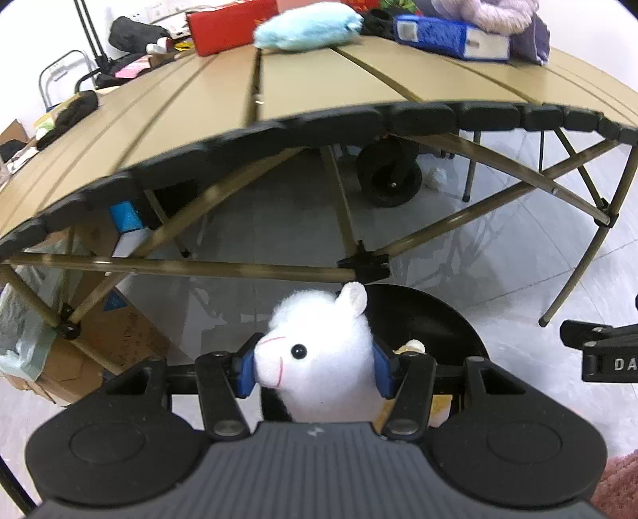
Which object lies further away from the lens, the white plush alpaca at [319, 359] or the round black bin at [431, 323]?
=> The round black bin
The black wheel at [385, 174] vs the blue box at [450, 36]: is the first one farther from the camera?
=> Yes
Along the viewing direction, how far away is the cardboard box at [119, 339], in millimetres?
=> 454mm
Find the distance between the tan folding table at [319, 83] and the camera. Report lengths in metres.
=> 0.119m
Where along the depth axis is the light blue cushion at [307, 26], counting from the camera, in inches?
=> 6.8in
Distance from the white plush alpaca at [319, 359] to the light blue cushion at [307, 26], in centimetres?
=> 22.8cm
